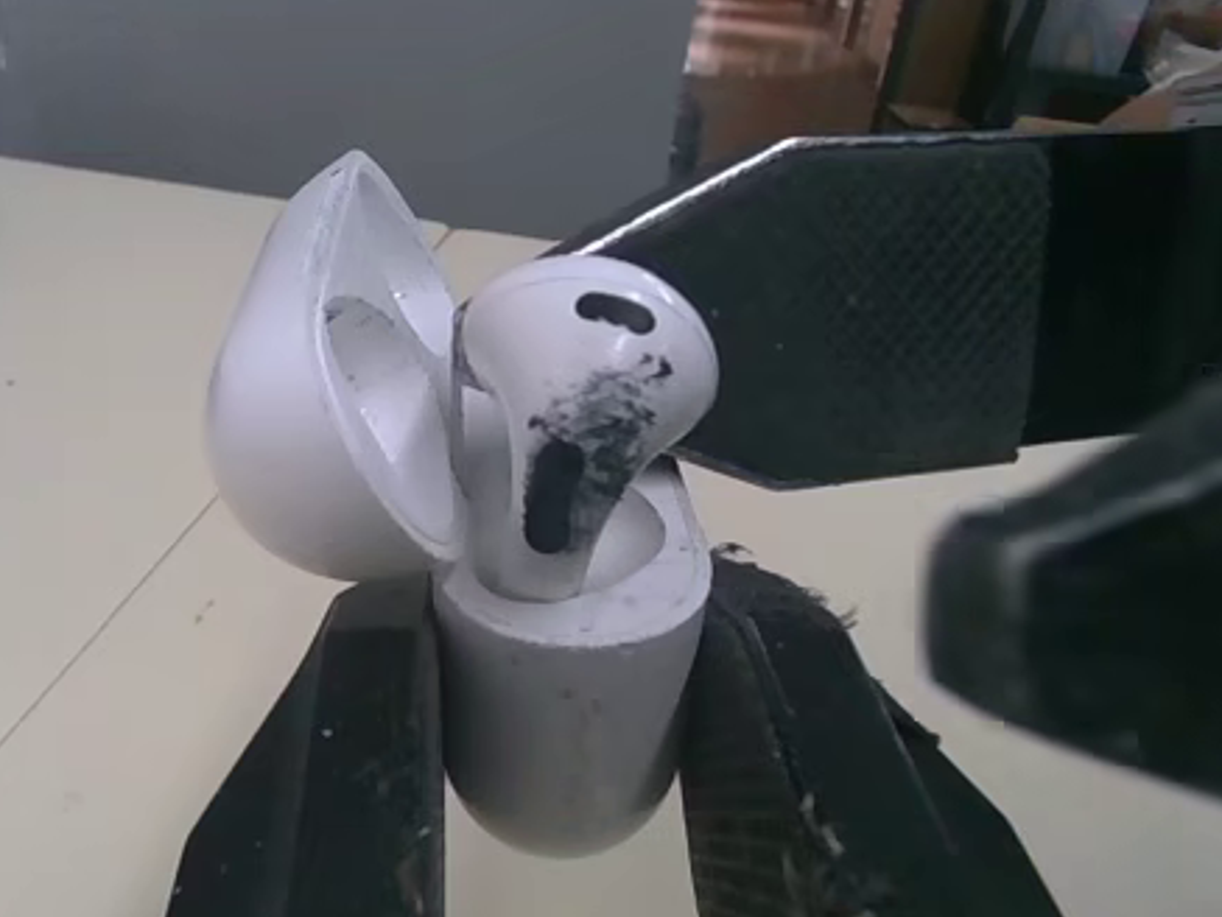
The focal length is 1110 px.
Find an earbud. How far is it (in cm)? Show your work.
Location: (594, 359)
Edge pixels: (585, 258), (585, 574)
Size in the image = 574 - 258 = 316 px
Real size ≈ 2.1 cm
Depth = focal length * real size / size in the image = 1110 * 2.1 / 316 = 7.4 cm
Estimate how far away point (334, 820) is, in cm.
6.3
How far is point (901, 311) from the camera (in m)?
0.091
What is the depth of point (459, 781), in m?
0.087
